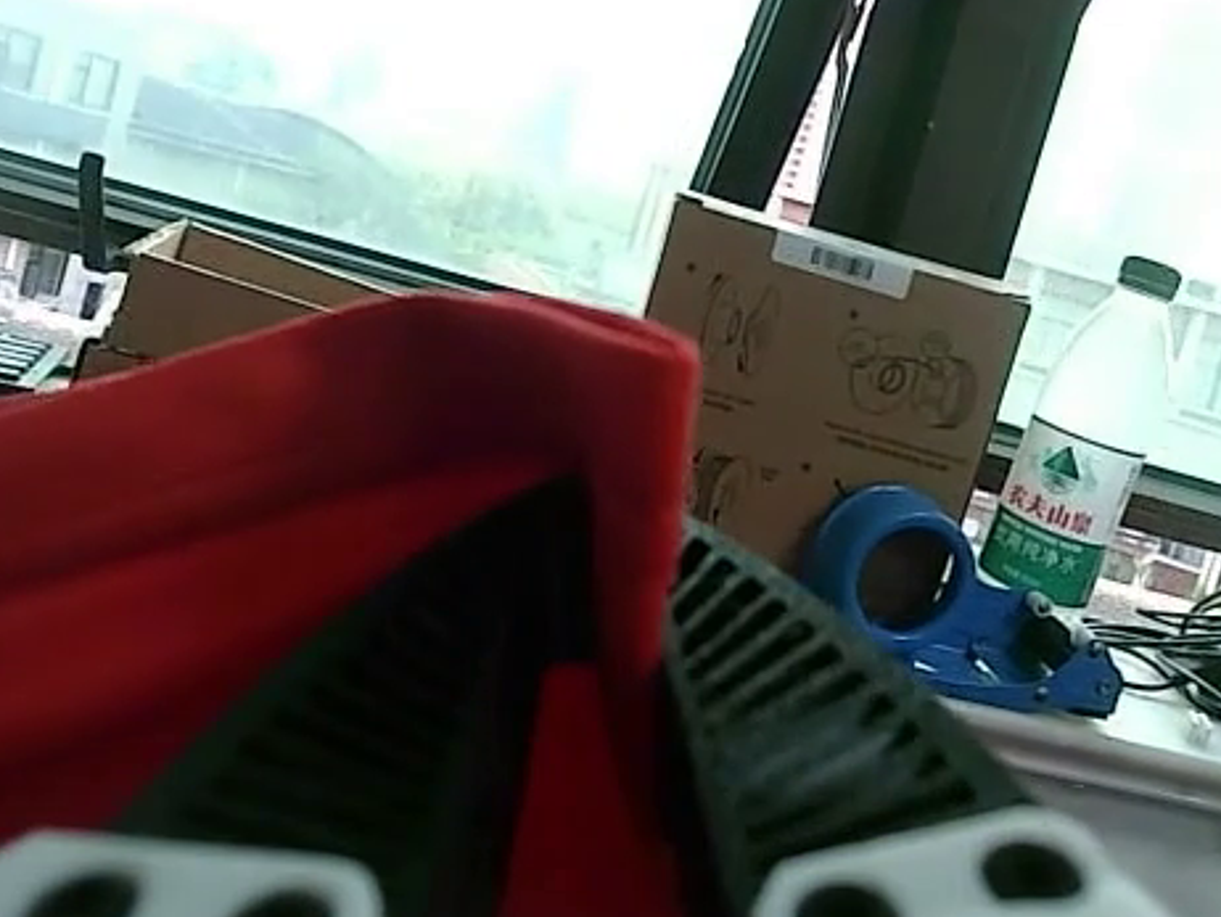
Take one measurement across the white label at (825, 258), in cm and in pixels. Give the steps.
Real span ≈ 6.7 cm
Endpoints: (776, 243), (910, 284)
Apparent span = sqrt((910 - 776)^2 + (284 - 243)^2) = 140 px
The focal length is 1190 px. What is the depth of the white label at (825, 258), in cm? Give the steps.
Distance = focal length * real span / apparent span = 1190 * 6.7 / 140 = 57.0 cm
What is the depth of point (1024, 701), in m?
0.568
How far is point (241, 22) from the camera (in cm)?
85.9
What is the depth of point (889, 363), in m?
0.568
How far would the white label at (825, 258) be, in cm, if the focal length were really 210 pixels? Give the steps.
Distance = focal length * real span / apparent span = 210 * 6.7 / 140 = 10.1 cm
